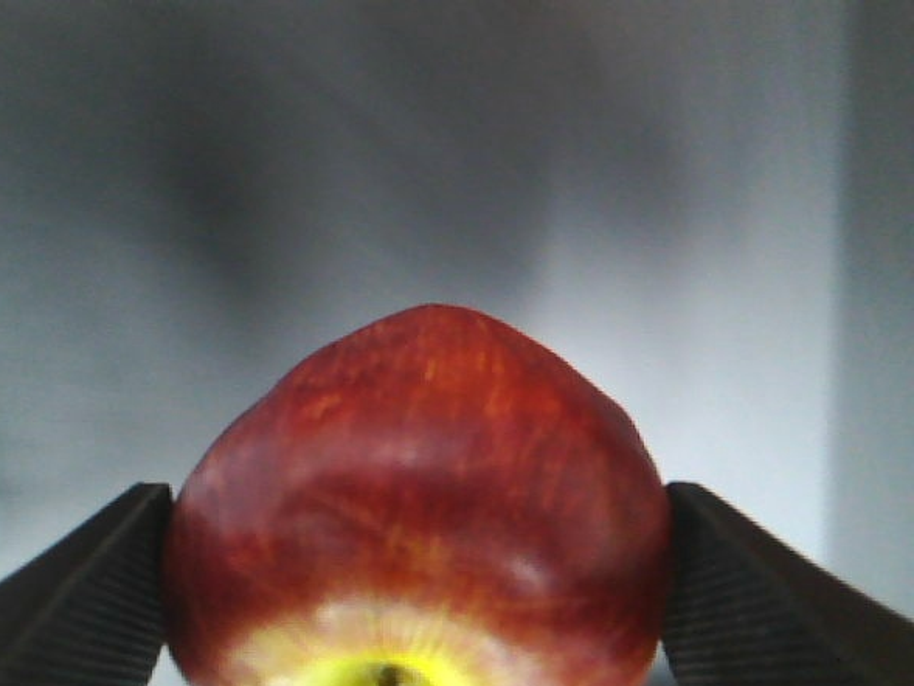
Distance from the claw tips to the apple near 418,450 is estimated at 1.2 in.
